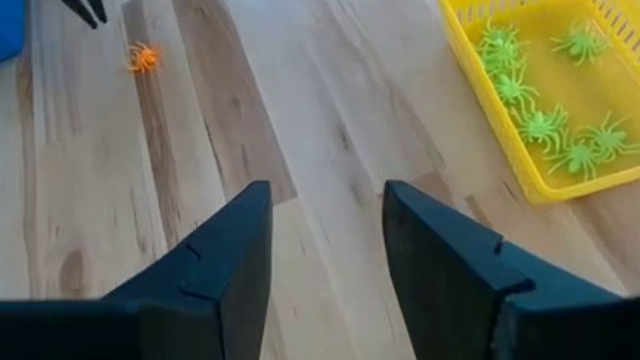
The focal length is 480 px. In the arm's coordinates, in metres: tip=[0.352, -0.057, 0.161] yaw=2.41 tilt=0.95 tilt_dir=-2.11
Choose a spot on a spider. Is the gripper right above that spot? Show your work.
Spider: at (606, 137)
Going straight down, the gripper lands at: (393, 324)
Gap right in the image ~ 0.126 m
Gap up in the image ~ 0.089 m
Image right, in the arm's axes = (cos(yaw), sin(yaw)) = (cos(2.41), sin(2.41)) = (-0.744, 0.668)
Image up, in the arm's axes = (-sin(yaw), cos(yaw)) = (-0.668, -0.744)
Move = gap right * image right + gap up * image up = 0.126 * (-0.744, 0.668) + 0.089 * (-0.668, -0.744) = (-0.153, 0.018) m
Goal = tip + move = (0.352, -0.057) + (-0.153, 0.018) = (0.199, -0.039) m
Length of the move = sqrt((-0.153)**2 + 0.018**2) = 0.154 m
Lined up (within 0.02 m)? 0.154 >= 0.02, so no
